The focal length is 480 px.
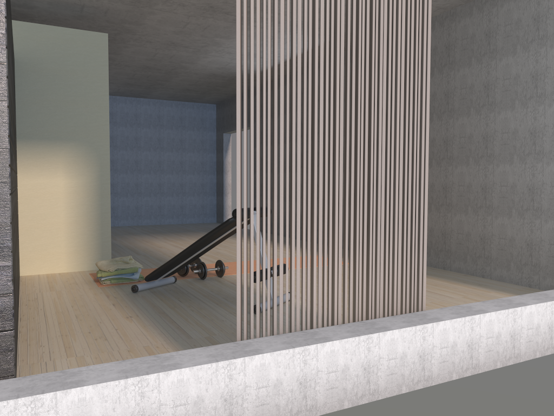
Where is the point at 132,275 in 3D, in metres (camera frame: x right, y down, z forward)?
(-1.35, 0.63, 4.46)

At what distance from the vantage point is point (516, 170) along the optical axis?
4.43 meters

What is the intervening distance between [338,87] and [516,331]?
64.9 inches

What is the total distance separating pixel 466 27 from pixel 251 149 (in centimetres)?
383

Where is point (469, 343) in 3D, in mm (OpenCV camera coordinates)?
(984, 691, 2455)

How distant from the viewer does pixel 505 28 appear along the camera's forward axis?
14.8ft

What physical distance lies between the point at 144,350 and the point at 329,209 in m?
1.33

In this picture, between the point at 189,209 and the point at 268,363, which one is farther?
the point at 189,209

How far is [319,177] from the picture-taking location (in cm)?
223

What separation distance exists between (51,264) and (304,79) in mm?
3874

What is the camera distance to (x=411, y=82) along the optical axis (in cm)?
247

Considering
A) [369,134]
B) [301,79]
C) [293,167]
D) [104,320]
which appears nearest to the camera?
[293,167]

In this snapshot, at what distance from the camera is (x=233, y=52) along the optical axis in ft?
22.1

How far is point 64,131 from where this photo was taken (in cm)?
494

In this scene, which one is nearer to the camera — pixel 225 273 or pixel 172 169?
pixel 225 273

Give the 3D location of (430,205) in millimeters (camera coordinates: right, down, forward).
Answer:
(1723, -27, 5371)

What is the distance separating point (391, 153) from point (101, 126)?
3.68 meters

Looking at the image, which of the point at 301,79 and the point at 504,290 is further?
the point at 301,79

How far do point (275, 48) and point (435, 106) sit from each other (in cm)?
366

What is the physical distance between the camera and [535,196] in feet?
14.0

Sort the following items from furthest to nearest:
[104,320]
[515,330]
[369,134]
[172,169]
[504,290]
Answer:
[172,169] > [504,290] > [104,320] > [515,330] > [369,134]

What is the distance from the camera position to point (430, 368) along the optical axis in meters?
2.33

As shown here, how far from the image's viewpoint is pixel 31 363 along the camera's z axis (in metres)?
2.49
